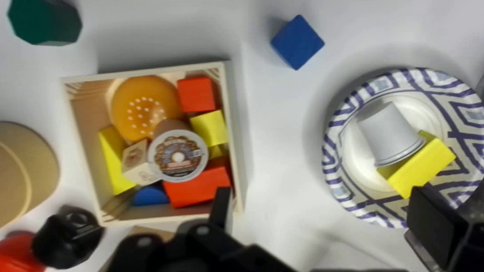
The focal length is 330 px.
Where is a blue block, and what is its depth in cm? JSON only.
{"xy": [297, 42], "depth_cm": 24.7}
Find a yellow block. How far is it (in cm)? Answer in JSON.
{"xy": [425, 167], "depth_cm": 30.2}
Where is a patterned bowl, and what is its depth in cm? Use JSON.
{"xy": [473, 111], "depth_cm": 28.6}
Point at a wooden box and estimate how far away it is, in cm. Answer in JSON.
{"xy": [231, 133], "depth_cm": 26.8}
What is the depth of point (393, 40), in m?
0.301
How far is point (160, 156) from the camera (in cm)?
27.2
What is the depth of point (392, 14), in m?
0.294
